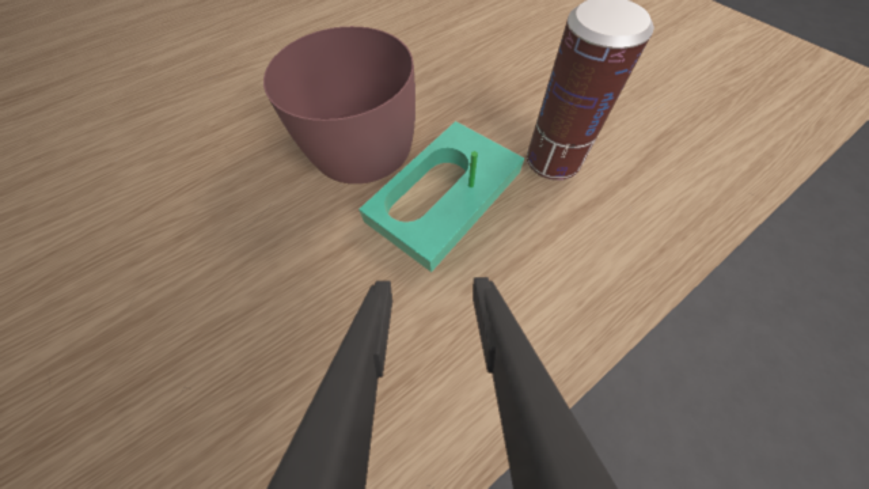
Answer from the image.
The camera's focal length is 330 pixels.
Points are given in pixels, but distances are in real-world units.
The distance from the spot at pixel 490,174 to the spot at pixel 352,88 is 180 millimetres.
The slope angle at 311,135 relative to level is 88 degrees.
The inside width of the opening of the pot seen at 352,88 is 120 millimetres.
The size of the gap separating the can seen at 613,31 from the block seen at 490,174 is 9 millimetres.
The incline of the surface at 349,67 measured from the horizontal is 85 degrees.
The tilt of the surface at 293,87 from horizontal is 86 degrees.
